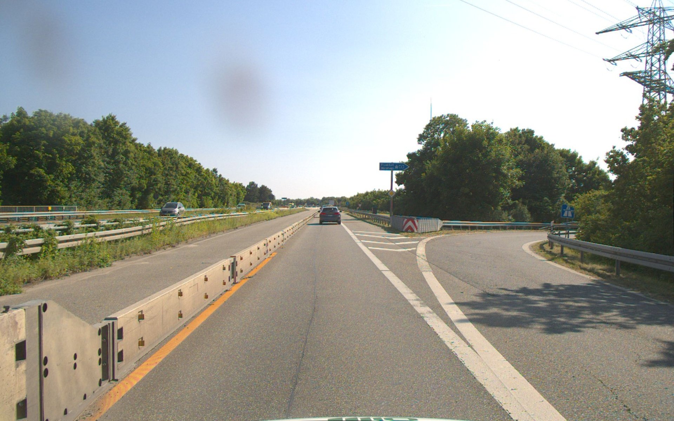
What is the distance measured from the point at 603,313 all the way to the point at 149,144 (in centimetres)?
7694

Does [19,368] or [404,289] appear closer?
[19,368]

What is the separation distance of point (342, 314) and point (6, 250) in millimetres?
7755

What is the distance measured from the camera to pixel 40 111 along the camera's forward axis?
53.2 m

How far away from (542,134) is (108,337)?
80.2 meters

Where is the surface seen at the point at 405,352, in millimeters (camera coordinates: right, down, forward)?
(673, 1476, 6059)

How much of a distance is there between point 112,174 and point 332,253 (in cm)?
5146

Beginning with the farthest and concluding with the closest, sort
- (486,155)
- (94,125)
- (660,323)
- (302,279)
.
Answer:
1. (94,125)
2. (486,155)
3. (302,279)
4. (660,323)

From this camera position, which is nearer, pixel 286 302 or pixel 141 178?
pixel 286 302

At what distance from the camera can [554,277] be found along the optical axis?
13643 millimetres

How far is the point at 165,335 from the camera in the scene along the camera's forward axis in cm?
644

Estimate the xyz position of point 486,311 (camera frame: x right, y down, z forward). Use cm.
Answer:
(219, 152, 867)

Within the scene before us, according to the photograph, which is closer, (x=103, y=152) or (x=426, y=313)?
(x=426, y=313)

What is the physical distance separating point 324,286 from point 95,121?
61613mm

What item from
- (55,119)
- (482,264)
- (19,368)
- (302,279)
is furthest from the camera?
(55,119)

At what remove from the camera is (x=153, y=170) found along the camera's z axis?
76.9 m

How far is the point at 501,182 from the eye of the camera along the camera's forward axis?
202 ft

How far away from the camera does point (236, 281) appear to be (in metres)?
11.4

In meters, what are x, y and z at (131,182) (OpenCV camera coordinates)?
(-25.19, -2.83, 67.70)

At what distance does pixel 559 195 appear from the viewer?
226ft

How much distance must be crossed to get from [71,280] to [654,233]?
630 inches

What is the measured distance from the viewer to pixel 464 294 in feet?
33.4

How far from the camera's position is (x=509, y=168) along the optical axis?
5812 cm
